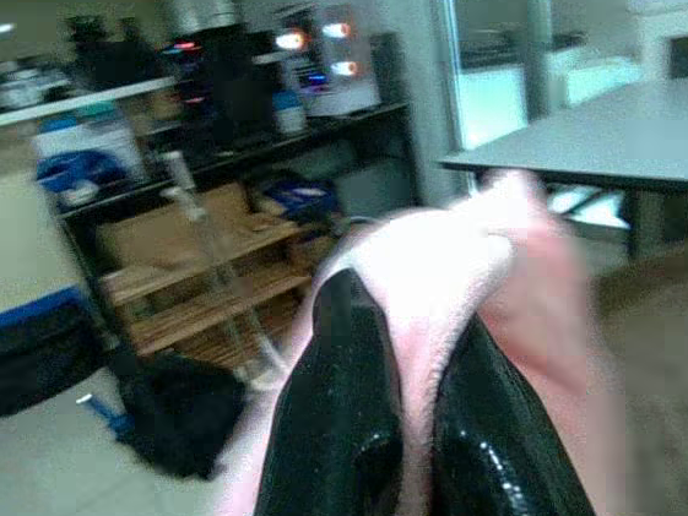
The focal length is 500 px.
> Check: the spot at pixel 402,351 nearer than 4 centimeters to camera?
no
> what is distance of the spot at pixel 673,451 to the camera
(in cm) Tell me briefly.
44.2 centimeters from the camera.
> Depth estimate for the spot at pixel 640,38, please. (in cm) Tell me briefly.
The camera is 108.5 centimeters from the spot at pixel 640,38.
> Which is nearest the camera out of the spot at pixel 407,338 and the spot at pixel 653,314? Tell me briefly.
Going with the spot at pixel 407,338.
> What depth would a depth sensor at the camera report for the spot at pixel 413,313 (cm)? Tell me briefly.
Maybe 7.3 centimeters.
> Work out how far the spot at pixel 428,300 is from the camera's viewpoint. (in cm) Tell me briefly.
About 7.4 centimeters from the camera.
